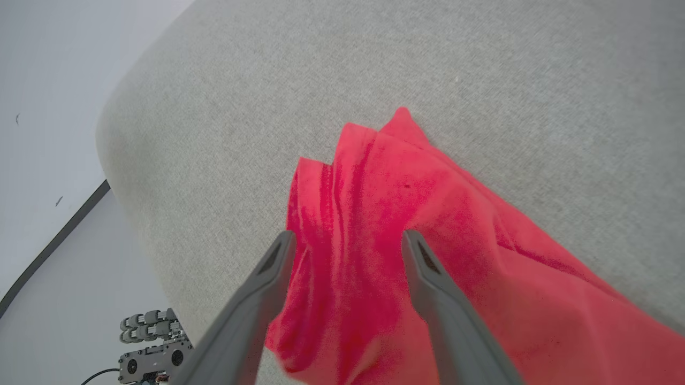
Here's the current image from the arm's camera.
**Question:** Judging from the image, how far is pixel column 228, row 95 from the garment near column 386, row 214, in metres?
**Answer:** Around 0.206 metres.

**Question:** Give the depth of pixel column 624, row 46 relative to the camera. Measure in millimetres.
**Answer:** Around 173 millimetres.

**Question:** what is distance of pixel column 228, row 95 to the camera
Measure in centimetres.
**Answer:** Around 26.2 centimetres.

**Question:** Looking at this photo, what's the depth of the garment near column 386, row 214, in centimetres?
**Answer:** Around 15.9 centimetres.

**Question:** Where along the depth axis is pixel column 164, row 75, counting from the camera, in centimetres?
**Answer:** Around 30.9 centimetres.

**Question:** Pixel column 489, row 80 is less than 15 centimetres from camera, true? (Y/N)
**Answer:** N.

